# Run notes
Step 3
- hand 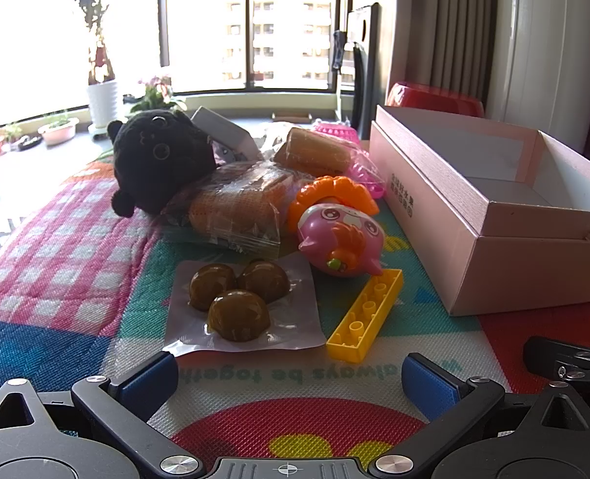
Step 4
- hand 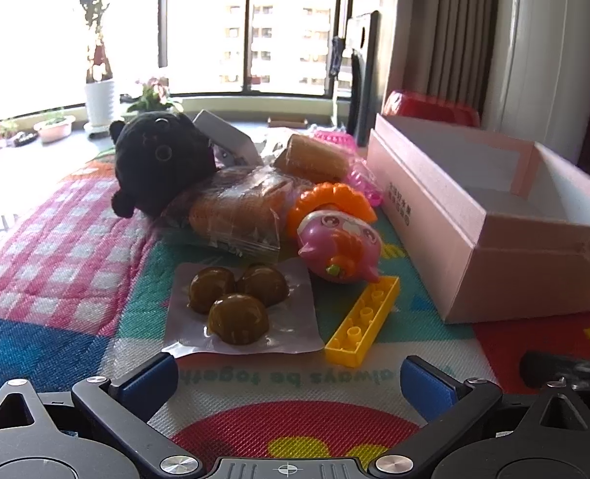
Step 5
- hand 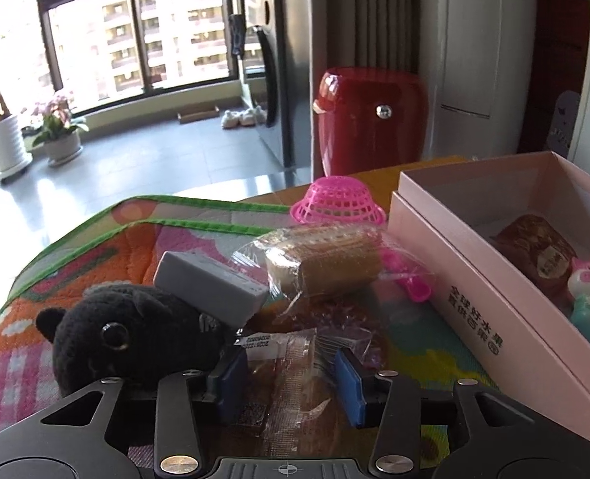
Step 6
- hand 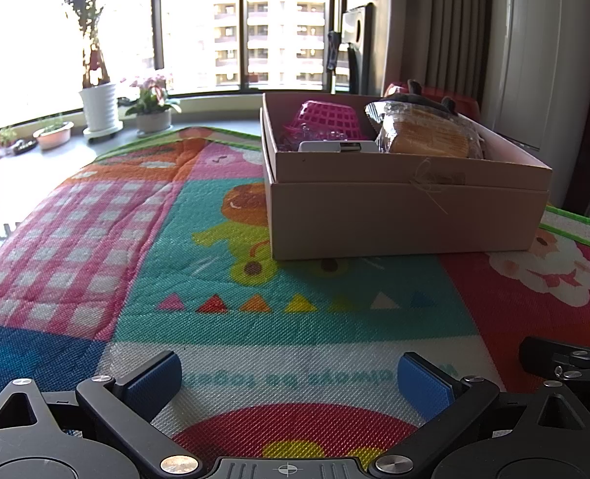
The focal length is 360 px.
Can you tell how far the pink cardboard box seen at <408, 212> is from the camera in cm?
21.4

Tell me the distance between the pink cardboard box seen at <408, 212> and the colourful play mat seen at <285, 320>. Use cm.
9.8

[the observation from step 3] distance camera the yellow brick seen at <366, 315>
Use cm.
17.0

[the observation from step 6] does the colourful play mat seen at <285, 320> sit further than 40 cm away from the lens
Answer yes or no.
no

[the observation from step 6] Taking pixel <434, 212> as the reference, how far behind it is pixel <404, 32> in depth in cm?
74.2

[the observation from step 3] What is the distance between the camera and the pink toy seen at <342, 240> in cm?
18.2

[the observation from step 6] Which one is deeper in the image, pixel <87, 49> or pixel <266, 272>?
pixel <87, 49>

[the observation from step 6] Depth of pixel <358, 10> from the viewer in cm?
138.2

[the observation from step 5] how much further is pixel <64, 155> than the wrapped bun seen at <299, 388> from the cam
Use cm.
193.7

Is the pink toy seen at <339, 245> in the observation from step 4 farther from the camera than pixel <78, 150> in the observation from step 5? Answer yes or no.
no

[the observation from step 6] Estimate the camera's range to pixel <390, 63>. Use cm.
101.0

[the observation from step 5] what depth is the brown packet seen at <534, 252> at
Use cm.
23.9

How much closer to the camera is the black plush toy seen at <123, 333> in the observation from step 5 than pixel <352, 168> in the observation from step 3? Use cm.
18.6

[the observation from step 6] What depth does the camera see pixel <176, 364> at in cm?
13.2

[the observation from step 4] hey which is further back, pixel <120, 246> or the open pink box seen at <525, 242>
pixel <120, 246>

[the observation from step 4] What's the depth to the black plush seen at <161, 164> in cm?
20.4

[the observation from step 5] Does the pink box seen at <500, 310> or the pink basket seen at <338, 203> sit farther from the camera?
pink basket

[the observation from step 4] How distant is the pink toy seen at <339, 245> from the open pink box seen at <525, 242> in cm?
9.1

